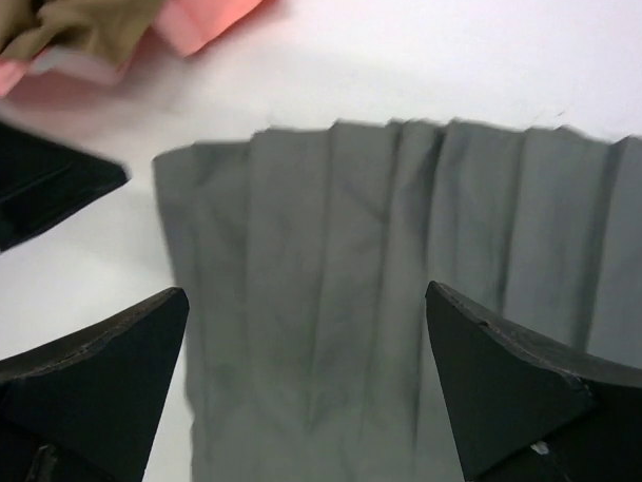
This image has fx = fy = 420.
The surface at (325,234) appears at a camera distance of 36.8 centimetres.
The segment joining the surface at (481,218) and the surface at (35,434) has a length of 31.8 centimetres.
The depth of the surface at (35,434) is 7.0 centimetres.
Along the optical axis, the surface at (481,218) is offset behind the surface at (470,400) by 22.4 centimetres.
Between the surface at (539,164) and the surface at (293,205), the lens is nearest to the surface at (539,164).
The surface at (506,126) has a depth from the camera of 33.7 centimetres.
